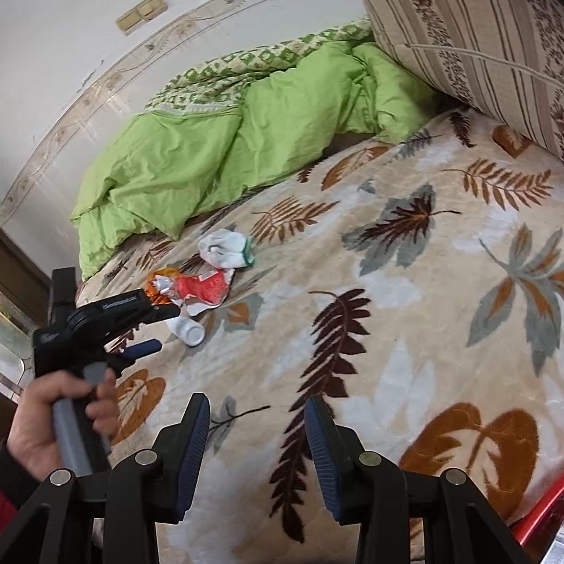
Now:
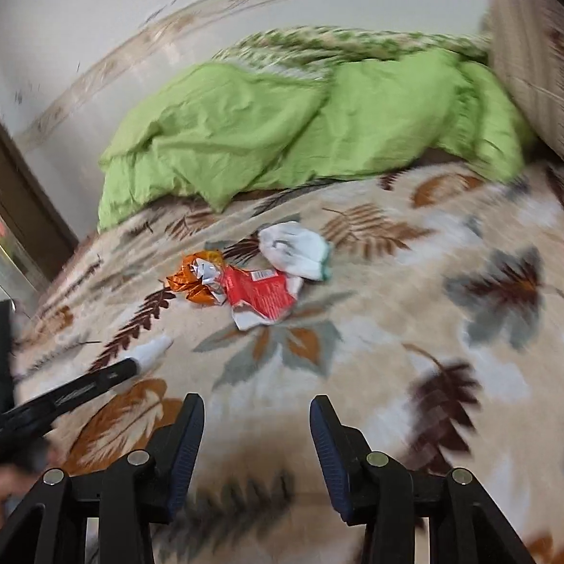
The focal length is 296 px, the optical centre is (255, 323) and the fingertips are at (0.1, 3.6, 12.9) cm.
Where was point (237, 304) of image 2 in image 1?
[185, 298]
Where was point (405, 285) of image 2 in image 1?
[310, 249]
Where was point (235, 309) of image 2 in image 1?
[186, 302]
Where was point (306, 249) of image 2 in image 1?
[232, 246]
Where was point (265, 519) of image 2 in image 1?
[218, 438]
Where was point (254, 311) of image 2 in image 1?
[202, 301]
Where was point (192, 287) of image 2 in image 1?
[156, 298]
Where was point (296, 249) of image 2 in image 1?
[226, 249]
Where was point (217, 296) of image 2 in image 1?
[175, 301]
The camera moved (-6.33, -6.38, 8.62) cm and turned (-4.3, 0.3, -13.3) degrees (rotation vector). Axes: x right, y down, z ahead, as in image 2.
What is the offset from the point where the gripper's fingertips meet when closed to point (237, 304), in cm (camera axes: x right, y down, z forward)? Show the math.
Same point in image 1: (185, 298)
Lens distortion: small
Corrected for the turn = (185, 298) rotated by (4.3, -0.3, 13.3) degrees = (193, 260)
Disparity in x = 193 - 237 = -44 px
Pixels from centre = 193 - 255 = -62 px
Depth = (focal length * move right - pixels from centre * move ahead) / disparity = (296 * (-6.33) - (-62) * 8.62) / (-44) = (-1873.68 - (-534.44)) / (-44) = -1339.24 / (-44) = 30.4 cm
Right of the camera = (x - centre x) * depth / focal length = (237 - 255) * 30.4 / 296 = -1.8 cm
Down from the camera = (y - centre y) * depth / focal length = (304 - 323) * 30.4 / 296 = -2.0 cm
Offset = (right, down, depth) - fingertips = (-1.8, -2.0, 30.4) - (0.1, 3.6, 12.9) = (-1.9, -5.6, 17.5) cm
Would closing now pinch that exact spot? no
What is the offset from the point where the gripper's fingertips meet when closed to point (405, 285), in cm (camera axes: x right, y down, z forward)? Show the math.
Same point in image 1: (310, 249)
Lens distortion: too large to triangulate
Depth ~ 27.8 cm
Right of the camera ~ 15.6 cm
Down from the camera ~ -4.0 cm
Offset = (right, down, depth) - fingertips = (15.6, -4.0, 27.8) - (0.1, 3.6, 12.9) = (15.5, -7.6, 14.9) cm
Would closing now pinch that exact spot? no
